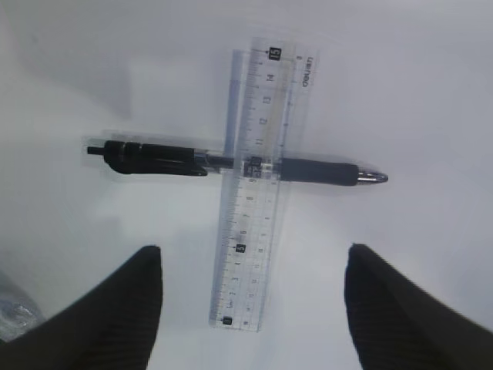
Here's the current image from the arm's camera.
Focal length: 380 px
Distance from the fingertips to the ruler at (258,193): 8 cm.
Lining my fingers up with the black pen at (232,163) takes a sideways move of 1 cm left.
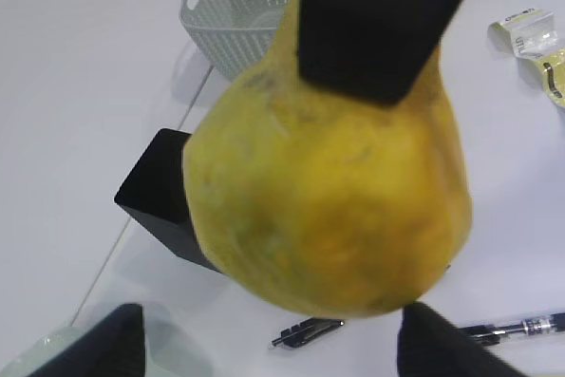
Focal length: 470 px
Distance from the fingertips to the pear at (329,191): 5 cm.
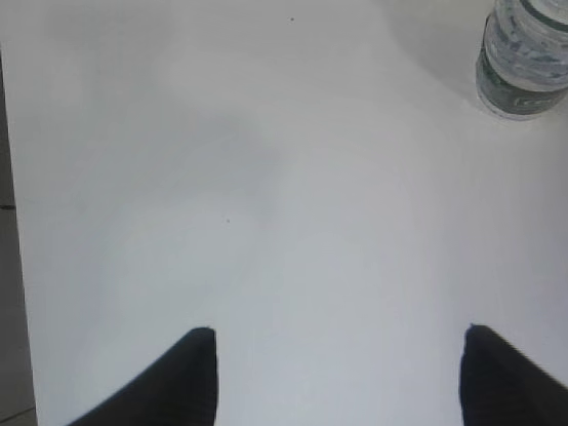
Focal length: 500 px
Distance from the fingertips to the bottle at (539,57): 19 cm.
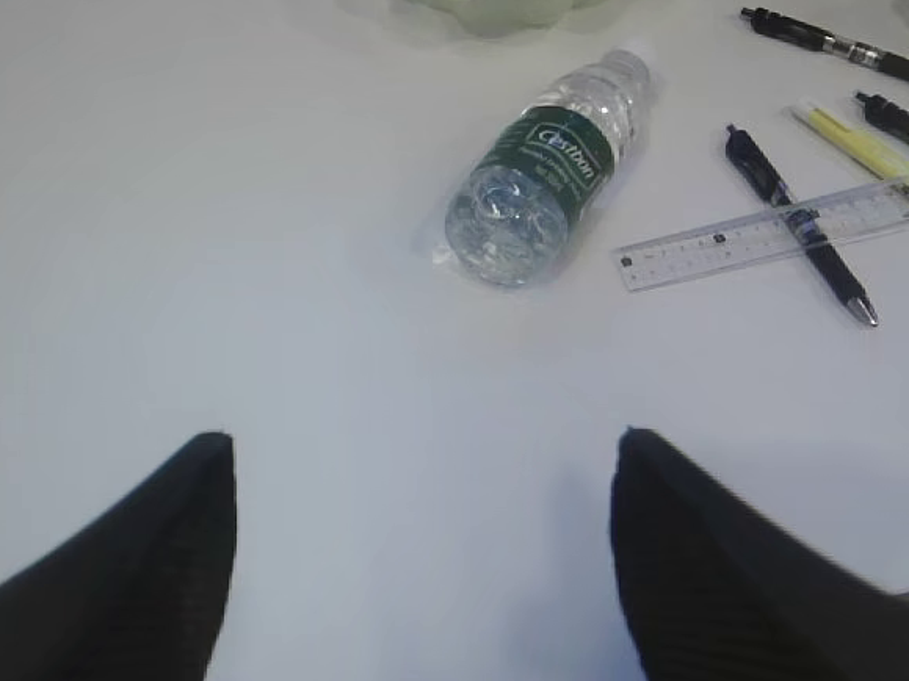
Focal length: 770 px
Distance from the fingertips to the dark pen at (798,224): 36 cm.
